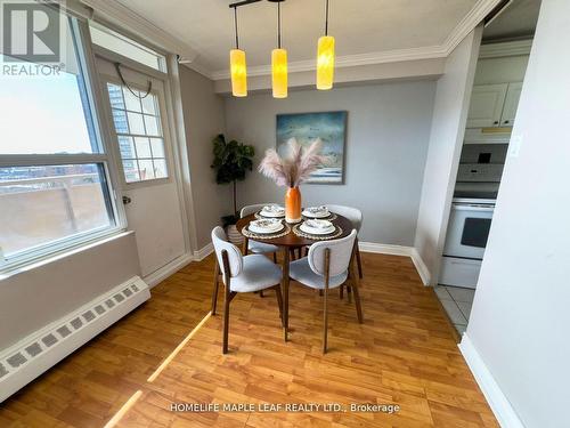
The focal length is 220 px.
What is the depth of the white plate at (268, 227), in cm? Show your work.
Edges: (248, 226), (284, 226)
Real size ~ 29.4 cm
Size in pixels = 284 - 248 = 36 px
Distance from the camera = focal length * real size / size in pixels = 220 * 29.4 / 36 = 179.7 cm
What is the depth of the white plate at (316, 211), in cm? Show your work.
Edges: (302, 214), (330, 212)
Real size ~ 28.1 cm
Size in pixels = sqrt((330 - 302)**2 + (214 - 212)**2) = 28 px
Distance from the camera = focal length * real size / size in pixels = 220 * 28.1 / 28 = 220.8 cm
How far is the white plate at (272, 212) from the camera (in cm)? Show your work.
Edges: (259, 213), (284, 213)
Real size ~ 25.2 cm
Size in pixels = 284 - 259 = 25 px
Distance from the camera = focal length * real size / size in pixels = 220 * 25.2 / 25 = 221.8 cm
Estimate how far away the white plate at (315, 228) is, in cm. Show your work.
Edges: (299, 225), (335, 229)
Real size ~ 28.8 cm
Size in pixels = sqrt((335 - 299)**2 + (229 - 225)**2) = 36 px
Distance from the camera = focal length * real size / size in pixels = 220 * 28.8 / 36 = 176.0 cm
